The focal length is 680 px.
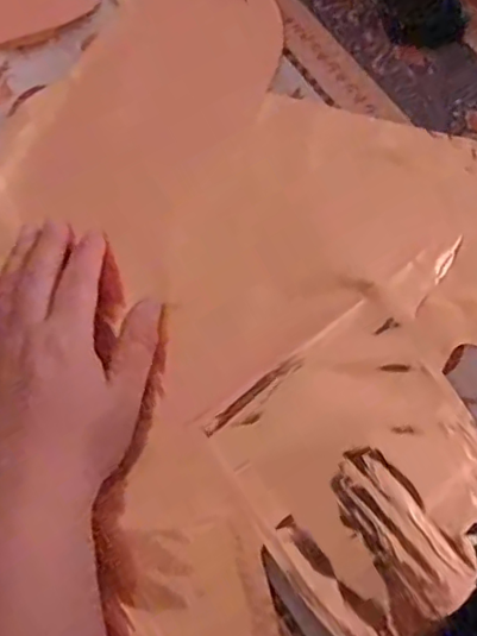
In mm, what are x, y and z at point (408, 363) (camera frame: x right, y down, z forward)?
(91, 23, 357)

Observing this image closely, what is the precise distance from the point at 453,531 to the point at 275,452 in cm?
9.6

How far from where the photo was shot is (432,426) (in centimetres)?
34.9

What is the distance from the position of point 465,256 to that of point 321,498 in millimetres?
152

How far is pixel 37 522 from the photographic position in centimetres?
36.1

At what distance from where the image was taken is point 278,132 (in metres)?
0.40

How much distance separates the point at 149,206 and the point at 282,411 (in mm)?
146

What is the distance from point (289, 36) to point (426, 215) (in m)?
0.15

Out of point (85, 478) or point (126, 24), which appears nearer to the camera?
point (85, 478)

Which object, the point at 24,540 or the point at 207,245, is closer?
the point at 24,540

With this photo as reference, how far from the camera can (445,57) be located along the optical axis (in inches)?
15.81

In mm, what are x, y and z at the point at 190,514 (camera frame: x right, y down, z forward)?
(-22, 97, 357)

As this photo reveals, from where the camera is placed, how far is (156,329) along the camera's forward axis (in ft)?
1.28

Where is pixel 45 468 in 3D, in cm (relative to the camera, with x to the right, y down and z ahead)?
(-9.4, 7.4, 36.4)

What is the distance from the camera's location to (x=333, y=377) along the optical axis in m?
0.36

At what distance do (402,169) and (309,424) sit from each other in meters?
0.16

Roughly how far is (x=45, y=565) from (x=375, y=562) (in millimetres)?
159

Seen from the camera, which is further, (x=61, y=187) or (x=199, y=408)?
(x=61, y=187)

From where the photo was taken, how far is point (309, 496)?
1.141 feet

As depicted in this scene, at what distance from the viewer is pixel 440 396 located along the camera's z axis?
0.35 m

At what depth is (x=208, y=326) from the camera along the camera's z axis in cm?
38.7
